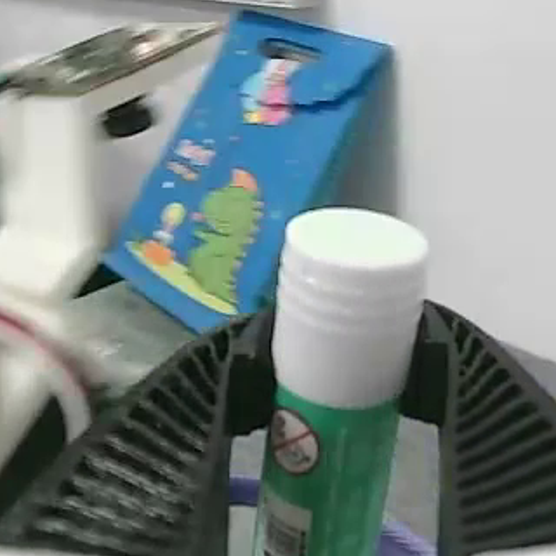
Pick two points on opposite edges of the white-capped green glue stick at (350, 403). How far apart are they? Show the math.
Actual size ≈ 1.9 cm
Edge pixels: (275, 397), (398, 407)
Size in pixels = √((398 - 275)² + (407 - 397)²) = 123 px
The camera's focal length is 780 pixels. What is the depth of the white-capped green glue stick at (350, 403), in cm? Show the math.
Distance from the camera = focal length × actual size / size in pixels = 780 × 1.9 / 123 = 12.0 cm
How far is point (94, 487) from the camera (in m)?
0.084
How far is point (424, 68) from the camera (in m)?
0.612
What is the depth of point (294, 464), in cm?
12.1
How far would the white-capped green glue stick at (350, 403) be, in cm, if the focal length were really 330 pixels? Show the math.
Distance from the camera = focal length × actual size / size in pixels = 330 × 1.9 / 123 = 5.1 cm
